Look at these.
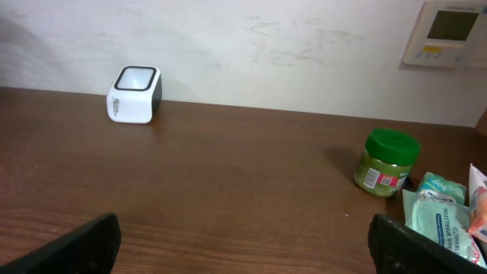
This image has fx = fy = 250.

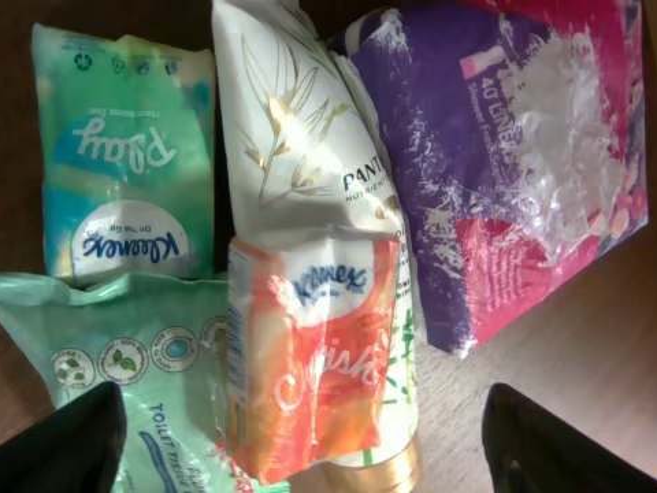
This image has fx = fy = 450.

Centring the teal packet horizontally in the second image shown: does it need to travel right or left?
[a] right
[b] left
a
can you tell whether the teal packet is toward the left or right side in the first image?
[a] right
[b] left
a
